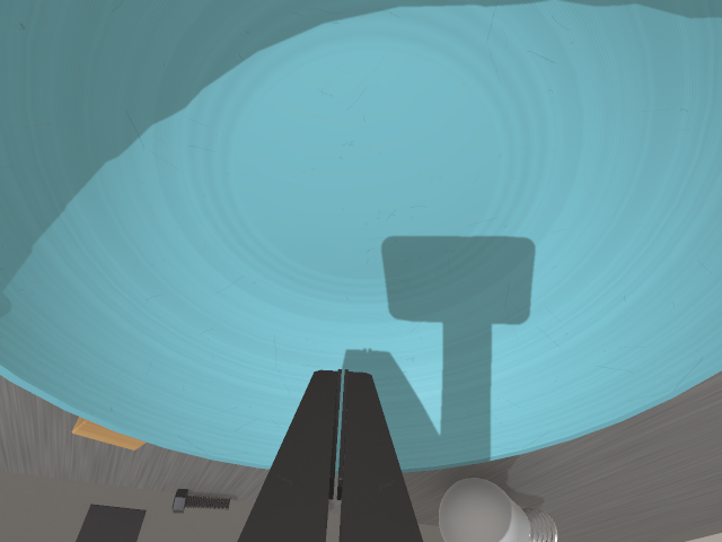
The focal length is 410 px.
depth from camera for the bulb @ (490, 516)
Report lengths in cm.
23.3 cm
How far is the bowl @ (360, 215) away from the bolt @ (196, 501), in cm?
25.3 cm
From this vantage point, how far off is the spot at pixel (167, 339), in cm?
11.8 cm
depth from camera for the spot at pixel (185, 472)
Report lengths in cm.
25.0 cm
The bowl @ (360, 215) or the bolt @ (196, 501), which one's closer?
the bowl
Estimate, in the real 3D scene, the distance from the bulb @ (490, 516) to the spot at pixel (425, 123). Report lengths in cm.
23.1 cm
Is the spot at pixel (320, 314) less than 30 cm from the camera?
yep
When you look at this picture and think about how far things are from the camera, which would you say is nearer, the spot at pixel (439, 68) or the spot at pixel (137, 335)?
the spot at pixel (439, 68)
